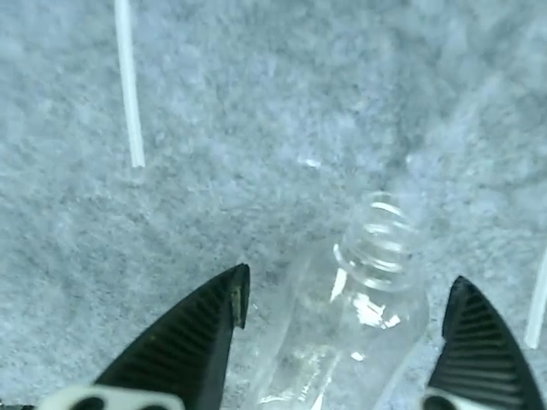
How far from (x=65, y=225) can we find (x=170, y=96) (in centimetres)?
5.9

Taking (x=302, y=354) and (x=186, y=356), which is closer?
(x=186, y=356)

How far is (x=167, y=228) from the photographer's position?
0.127m

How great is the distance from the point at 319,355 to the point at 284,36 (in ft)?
0.366

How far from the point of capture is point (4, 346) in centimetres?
15.7

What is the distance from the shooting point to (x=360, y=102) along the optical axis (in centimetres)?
10.5

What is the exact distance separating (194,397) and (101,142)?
0.077 metres

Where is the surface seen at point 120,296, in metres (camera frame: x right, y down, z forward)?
(-0.059, 0.033, 0.141)

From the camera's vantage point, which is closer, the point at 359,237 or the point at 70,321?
the point at 359,237

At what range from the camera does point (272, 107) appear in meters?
0.108

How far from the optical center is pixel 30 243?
0.133 metres

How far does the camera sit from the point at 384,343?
14.3cm

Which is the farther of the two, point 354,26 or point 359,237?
point 359,237

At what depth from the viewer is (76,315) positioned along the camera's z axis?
0.147 meters

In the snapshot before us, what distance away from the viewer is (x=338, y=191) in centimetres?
11.8

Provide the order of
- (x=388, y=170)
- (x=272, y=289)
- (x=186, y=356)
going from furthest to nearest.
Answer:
(x=272, y=289), (x=388, y=170), (x=186, y=356)

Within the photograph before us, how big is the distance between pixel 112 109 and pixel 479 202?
11.1 centimetres

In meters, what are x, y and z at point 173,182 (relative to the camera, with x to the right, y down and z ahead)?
(-0.034, -0.007, 0.120)

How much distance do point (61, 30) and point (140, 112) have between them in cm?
2.8

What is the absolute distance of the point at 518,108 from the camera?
104 mm

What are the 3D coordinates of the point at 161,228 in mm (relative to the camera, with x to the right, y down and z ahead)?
(-40, 8, 127)

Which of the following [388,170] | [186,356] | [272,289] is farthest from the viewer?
[272,289]

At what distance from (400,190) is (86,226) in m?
0.102
